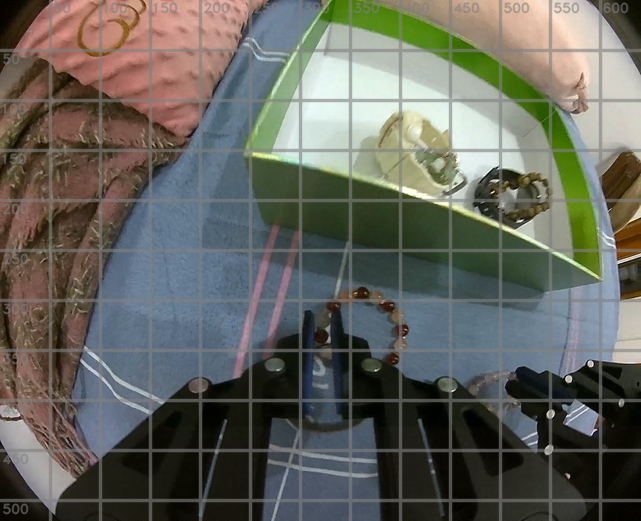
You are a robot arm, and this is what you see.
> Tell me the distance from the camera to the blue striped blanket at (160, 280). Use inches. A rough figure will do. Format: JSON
{"result_in": 5}
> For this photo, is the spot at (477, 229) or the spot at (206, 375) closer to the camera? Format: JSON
{"result": "spot at (477, 229)"}
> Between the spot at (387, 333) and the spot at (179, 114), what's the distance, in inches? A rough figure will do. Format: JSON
{"result_in": 7}
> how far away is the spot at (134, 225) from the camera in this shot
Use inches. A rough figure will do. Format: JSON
{"result_in": 5}
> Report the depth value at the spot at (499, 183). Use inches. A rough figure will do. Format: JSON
{"result_in": 6}
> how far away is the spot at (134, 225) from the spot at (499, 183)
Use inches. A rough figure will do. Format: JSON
{"result_in": 10}
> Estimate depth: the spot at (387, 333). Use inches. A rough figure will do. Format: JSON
{"result_in": 5}
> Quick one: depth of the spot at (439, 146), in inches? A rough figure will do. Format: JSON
{"result_in": 5}
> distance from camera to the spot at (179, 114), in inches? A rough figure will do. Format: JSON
{"result_in": 5}
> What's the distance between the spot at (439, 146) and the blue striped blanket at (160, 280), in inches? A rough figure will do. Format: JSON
{"result_in": 7}
